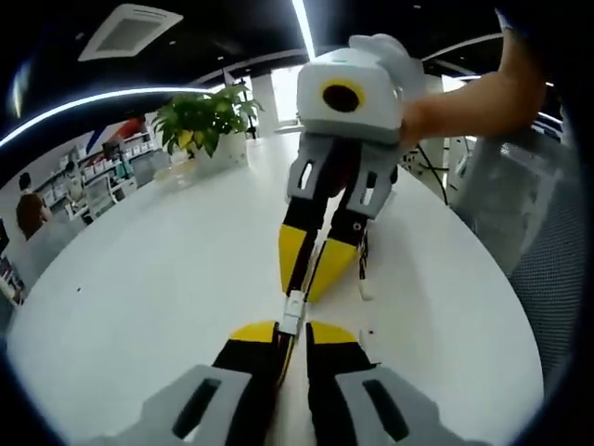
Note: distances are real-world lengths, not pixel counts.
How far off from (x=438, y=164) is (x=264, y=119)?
435.8 centimetres

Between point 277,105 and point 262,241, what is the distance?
5.41m

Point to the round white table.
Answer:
[149,279]

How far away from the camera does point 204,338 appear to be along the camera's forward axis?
0.12 meters

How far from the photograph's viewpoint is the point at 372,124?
0.11 metres

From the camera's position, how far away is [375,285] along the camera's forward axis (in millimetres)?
146

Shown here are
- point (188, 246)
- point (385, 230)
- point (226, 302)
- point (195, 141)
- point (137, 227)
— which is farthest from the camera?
point (195, 141)

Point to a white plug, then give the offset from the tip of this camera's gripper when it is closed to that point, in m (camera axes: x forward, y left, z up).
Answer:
(366, 286), offset (0.023, -0.060, 0.006)

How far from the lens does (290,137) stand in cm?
118.6

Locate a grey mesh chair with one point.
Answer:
[548, 259]

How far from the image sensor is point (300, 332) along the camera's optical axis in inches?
4.77

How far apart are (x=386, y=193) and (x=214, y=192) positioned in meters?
0.39

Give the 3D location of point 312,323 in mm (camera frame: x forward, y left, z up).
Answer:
(101, -10, -52)

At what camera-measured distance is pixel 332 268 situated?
0.12 metres

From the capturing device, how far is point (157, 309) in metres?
0.15

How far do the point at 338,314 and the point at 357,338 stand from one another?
0.080ft

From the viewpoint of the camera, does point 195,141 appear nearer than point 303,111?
No

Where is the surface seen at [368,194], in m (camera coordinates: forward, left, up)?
(0.132, -0.053, 0.026)

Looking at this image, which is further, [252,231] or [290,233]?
[252,231]

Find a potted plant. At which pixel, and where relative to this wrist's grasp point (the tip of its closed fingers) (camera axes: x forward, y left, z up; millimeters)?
(209, 121), offset (373, 263, 390)

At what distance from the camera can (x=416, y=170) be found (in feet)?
8.56

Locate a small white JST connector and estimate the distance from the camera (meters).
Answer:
(293, 314), 0.125 meters
